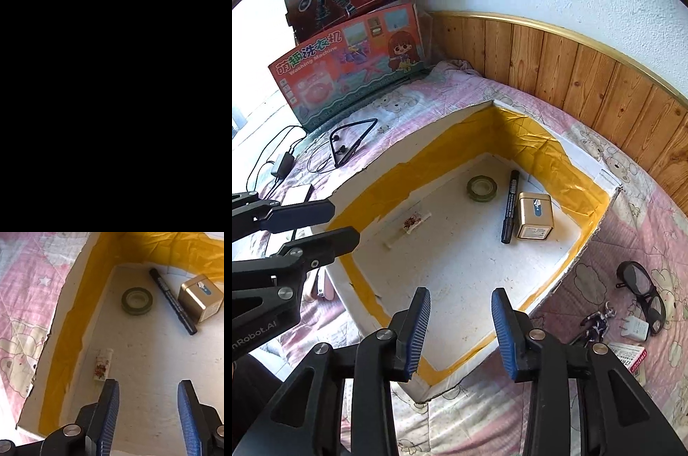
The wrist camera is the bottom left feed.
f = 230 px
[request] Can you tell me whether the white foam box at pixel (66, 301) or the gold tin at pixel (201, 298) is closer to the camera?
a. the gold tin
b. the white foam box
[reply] b.
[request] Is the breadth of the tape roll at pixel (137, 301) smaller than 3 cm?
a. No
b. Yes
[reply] a.
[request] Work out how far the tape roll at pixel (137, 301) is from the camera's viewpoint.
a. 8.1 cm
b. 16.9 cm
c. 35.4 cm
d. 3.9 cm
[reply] c.
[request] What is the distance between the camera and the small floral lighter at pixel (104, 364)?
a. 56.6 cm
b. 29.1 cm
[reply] b.
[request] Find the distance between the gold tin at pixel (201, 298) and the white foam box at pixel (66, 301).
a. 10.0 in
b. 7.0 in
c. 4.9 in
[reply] b.
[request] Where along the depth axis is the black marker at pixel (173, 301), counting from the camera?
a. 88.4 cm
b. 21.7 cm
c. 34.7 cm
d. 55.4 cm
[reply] c.
